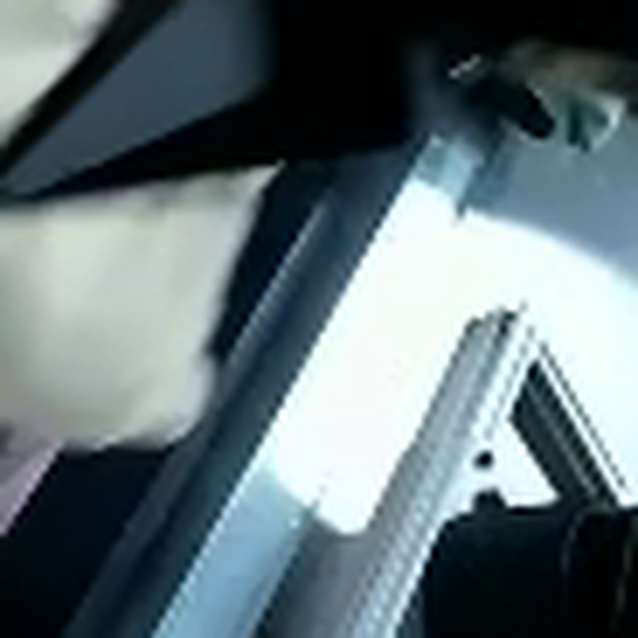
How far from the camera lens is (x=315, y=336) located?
2.335 ft

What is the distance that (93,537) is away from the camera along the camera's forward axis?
59.2 cm

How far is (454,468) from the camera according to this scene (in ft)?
2.470

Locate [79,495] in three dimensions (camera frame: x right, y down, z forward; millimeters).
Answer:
(-85, 63, 590)

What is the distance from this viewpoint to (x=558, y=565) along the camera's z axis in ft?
2.222

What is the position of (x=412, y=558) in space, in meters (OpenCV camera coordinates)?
(0.040, 0.103, 0.715)

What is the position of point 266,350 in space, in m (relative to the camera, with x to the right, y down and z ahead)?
(-0.022, 0.013, 0.693)

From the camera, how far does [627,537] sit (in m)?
0.690

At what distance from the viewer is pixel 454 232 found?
82.2cm

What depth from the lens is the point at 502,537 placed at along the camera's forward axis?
2.321 ft

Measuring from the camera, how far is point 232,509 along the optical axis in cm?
64.9

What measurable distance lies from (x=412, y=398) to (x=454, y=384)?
32 mm

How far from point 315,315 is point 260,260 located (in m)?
0.042

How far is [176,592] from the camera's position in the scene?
614 mm

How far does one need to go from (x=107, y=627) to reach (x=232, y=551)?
2.80 inches
